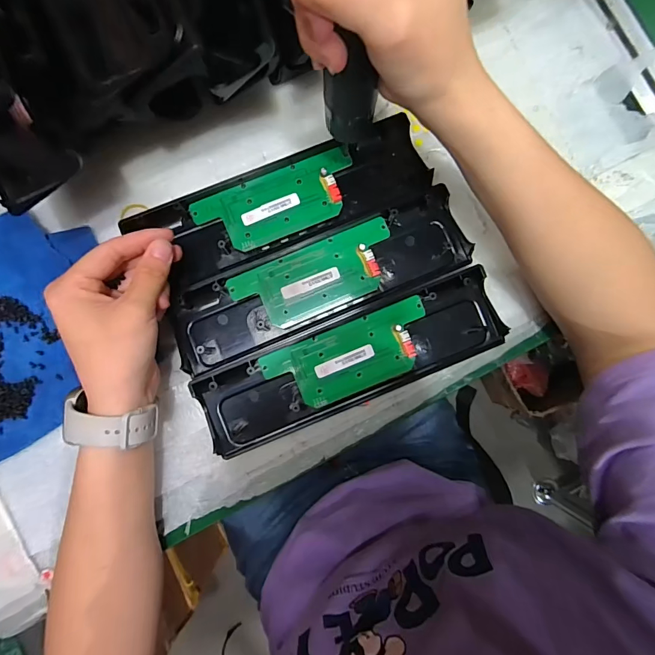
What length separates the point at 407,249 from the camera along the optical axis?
0.322m

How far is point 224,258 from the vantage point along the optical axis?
1.049 feet

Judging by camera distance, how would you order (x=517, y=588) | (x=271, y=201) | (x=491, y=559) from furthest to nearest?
(x=271, y=201), (x=491, y=559), (x=517, y=588)

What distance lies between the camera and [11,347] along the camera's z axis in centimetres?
31.1

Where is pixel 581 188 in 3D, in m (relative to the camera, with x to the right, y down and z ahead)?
(0.156, -0.085, 0.236)

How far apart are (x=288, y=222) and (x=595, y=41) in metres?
0.316

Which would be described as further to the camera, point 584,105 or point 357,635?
point 584,105

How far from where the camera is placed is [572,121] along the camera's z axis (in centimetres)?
33.7

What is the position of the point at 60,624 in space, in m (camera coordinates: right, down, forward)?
(-0.179, 0.199, 0.259)

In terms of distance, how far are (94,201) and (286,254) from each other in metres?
0.170

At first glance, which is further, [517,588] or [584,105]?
[584,105]

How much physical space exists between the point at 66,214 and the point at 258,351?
0.198 meters

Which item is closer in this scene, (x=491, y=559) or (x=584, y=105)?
(x=491, y=559)

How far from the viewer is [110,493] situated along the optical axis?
25.1cm

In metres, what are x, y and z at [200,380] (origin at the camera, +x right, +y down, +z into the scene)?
(-0.098, 0.041, 0.298)

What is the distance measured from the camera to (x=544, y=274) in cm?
25.6

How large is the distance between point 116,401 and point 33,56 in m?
0.206

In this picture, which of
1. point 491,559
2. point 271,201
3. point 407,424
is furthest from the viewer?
point 407,424

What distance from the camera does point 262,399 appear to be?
314 mm

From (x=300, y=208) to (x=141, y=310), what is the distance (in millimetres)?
148

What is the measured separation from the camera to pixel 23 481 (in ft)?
1.025

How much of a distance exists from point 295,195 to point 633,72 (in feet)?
1.057

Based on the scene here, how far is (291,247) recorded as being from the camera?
318mm
